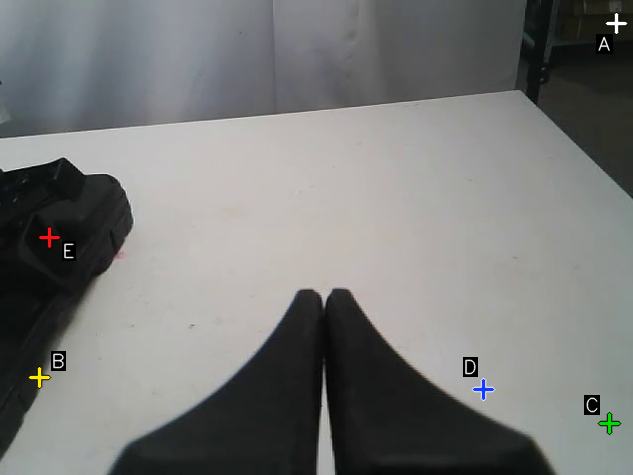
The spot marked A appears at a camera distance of 104 inches.
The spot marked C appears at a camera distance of 11 inches.
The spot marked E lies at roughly 14 inches from the camera.
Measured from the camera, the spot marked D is 12 inches away.
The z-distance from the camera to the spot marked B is 13 inches.
